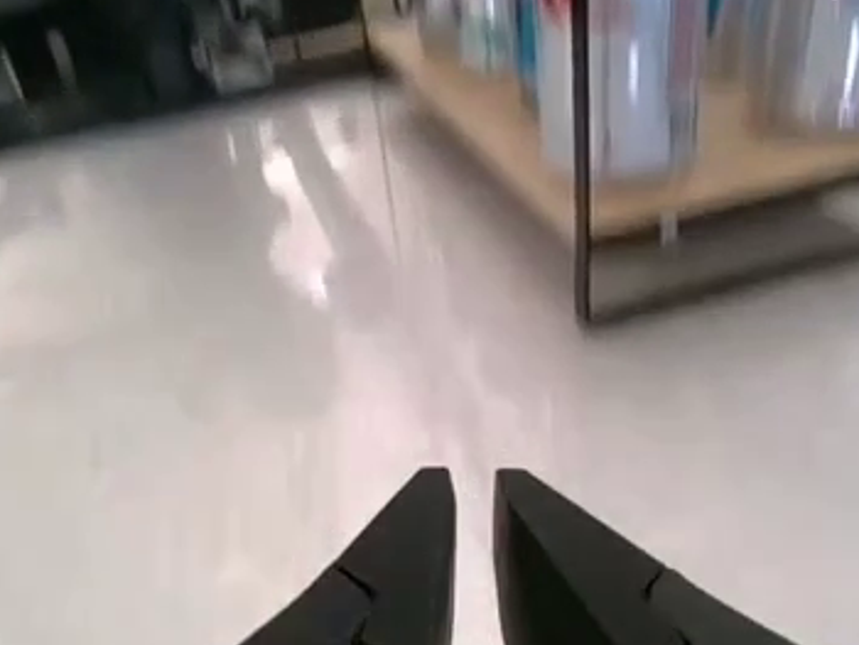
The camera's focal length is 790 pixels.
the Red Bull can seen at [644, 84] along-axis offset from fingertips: 23.2 cm.
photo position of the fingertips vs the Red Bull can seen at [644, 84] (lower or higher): Lower.
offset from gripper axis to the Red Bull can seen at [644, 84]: Right 8.5 cm, up 5.0 cm.
